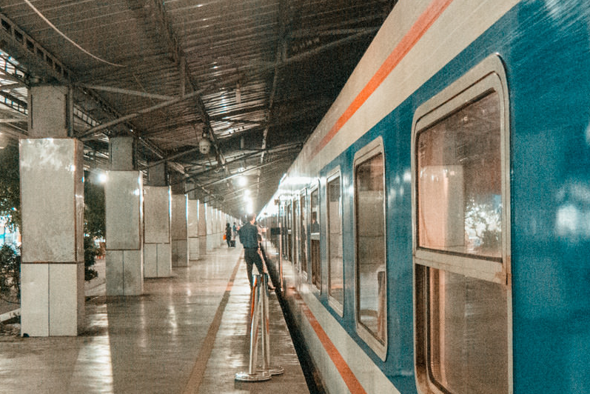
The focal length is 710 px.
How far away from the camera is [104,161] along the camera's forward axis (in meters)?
26.0

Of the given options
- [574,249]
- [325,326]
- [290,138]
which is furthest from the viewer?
[290,138]

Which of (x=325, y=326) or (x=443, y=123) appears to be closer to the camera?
(x=443, y=123)

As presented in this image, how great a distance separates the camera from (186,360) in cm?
923

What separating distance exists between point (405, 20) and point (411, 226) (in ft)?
3.06

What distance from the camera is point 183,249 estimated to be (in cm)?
2925

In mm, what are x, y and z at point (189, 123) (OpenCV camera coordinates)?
(-2474, -1712, 17305)

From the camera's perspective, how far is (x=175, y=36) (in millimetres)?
10240

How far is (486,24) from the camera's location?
2.09 m

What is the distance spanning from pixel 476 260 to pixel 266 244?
34.1 metres

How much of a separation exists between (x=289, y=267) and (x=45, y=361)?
16.4ft

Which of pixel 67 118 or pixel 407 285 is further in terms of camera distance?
pixel 67 118

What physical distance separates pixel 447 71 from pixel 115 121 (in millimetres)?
9918

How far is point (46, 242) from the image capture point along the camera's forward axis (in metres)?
11.3

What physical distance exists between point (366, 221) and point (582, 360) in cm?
313

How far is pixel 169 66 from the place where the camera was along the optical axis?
454 inches

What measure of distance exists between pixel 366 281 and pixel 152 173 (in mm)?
19236

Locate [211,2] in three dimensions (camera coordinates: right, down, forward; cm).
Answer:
(-104, -244, 937)

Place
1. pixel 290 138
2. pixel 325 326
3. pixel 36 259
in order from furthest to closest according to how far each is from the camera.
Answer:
pixel 290 138 > pixel 36 259 > pixel 325 326

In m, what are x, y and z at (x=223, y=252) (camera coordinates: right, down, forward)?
(-4.62, 3.61, 46.64)

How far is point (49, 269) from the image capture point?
1126 centimetres

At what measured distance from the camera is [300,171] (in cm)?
901
